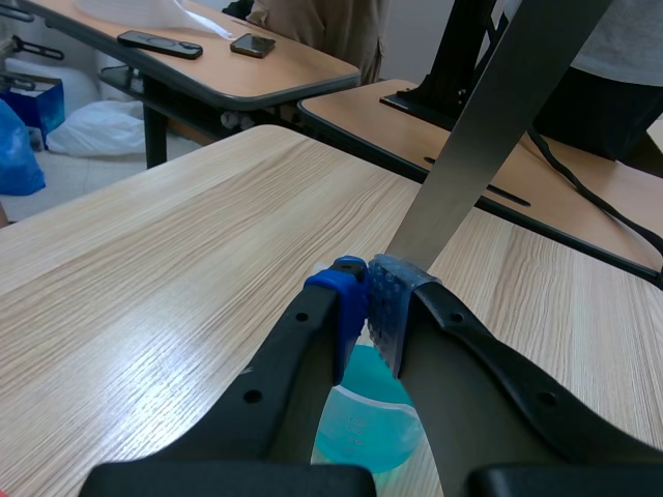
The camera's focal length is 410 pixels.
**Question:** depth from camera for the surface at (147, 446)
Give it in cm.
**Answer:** Approximately 23.8cm

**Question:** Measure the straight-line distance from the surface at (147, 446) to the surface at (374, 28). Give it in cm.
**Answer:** Approximately 125.7cm

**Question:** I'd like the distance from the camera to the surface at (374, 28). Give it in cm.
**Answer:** Approximately 119.1cm

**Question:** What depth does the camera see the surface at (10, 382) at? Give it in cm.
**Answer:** Approximately 24.9cm

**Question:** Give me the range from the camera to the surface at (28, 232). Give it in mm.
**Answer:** Approximately 350mm

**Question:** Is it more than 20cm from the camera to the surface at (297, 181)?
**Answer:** Yes

